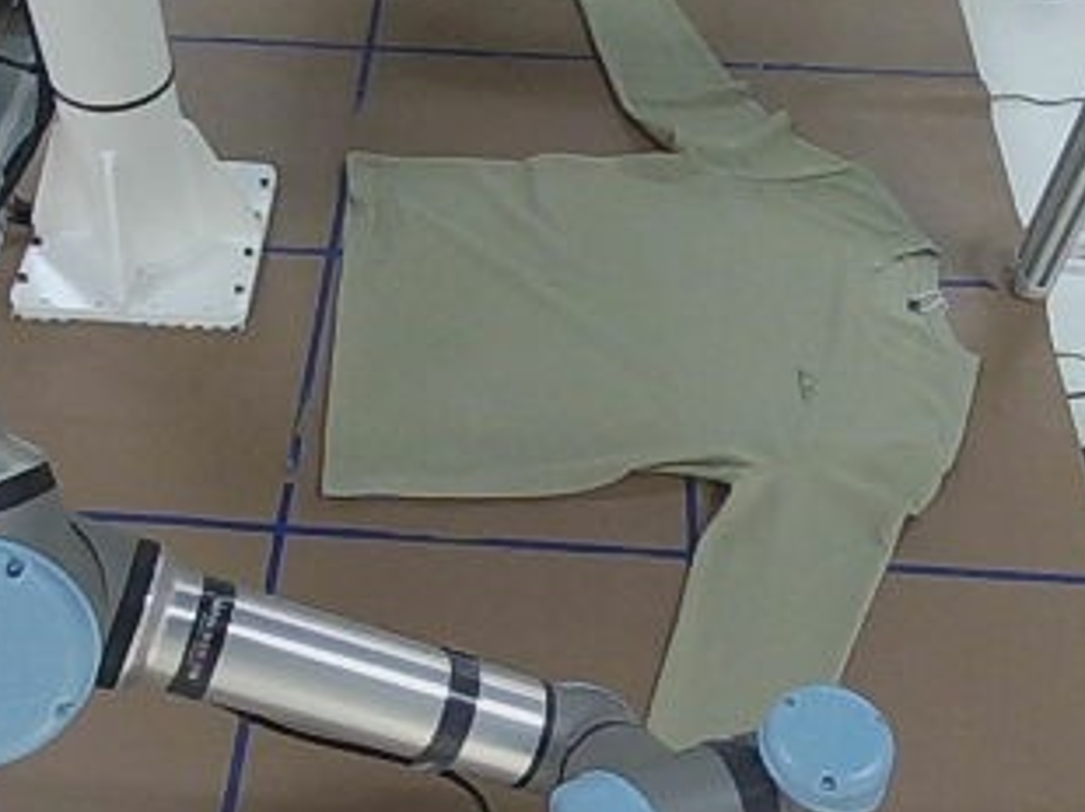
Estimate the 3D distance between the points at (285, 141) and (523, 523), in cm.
65.4
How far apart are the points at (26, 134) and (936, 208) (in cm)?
103.6
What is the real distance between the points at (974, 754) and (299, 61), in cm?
120.9
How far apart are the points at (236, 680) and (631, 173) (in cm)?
101.1
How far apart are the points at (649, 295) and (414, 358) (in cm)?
27.8
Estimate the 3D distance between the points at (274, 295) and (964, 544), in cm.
77.7
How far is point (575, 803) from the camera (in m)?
0.734
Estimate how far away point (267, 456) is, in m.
1.307
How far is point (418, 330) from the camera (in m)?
1.412
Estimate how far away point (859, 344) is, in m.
1.396
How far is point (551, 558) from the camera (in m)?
1.236
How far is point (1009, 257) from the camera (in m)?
1.438
